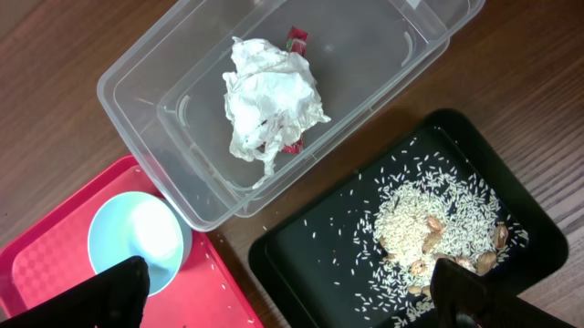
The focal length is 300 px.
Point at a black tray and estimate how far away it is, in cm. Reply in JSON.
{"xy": [295, 270], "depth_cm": 35.0}
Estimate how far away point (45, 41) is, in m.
0.418
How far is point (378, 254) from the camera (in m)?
0.334
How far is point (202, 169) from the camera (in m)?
0.361
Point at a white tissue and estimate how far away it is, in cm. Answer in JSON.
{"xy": [272, 97], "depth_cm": 31.2}
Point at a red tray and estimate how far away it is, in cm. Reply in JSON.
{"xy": [46, 265], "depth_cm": 40.0}
